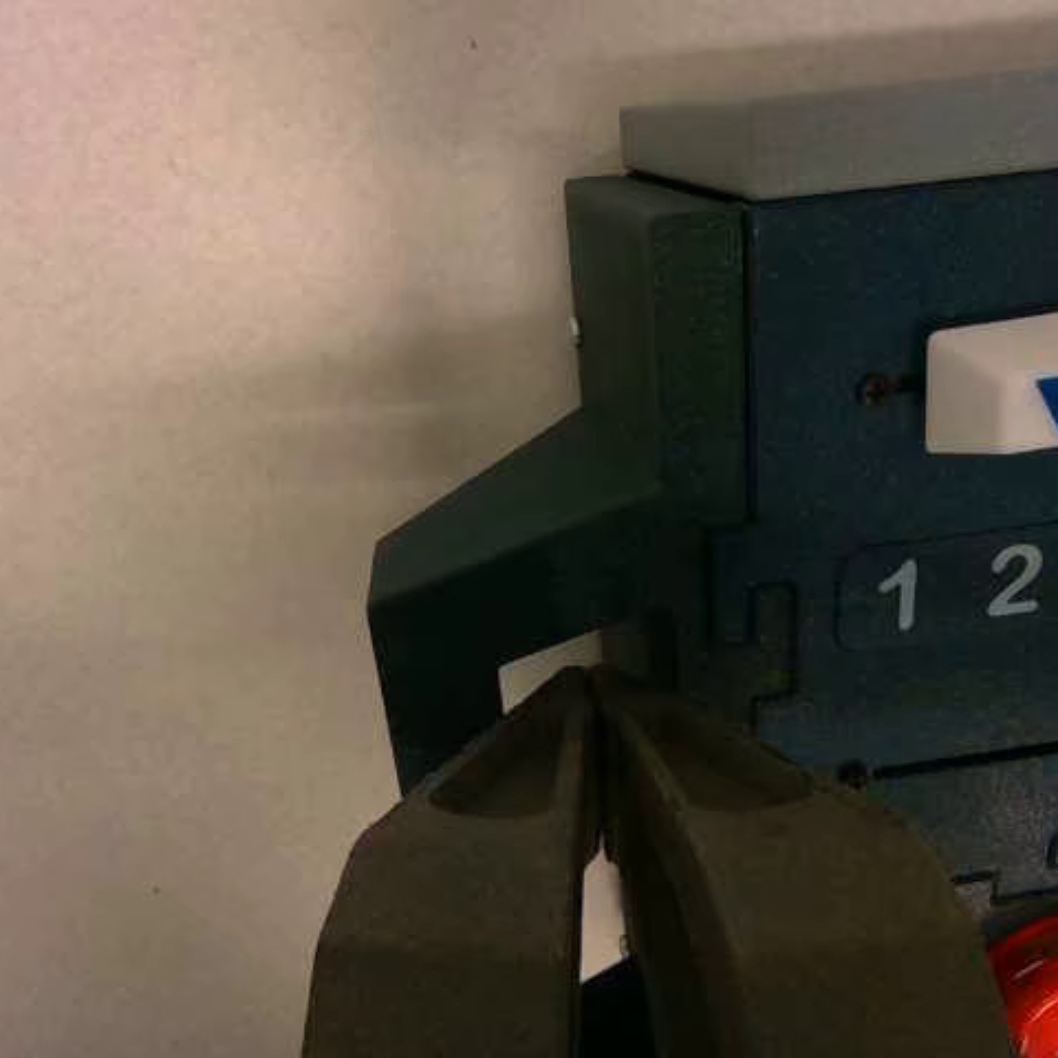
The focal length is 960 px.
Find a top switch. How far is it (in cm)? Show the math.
Pixel: (1028, 375)
Endpoints: (1016, 320), (1036, 449)
Apparent size = √((1036 − 1016)² + (449 − 320)²) = 131 px
Actual size ≈ 1.3 cm
Distance = focal length × actual size ÷ apparent size = 960 × 1.3 ÷ 131 = 9.5 cm
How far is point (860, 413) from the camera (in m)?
0.098
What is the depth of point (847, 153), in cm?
8.7
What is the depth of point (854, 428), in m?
0.099
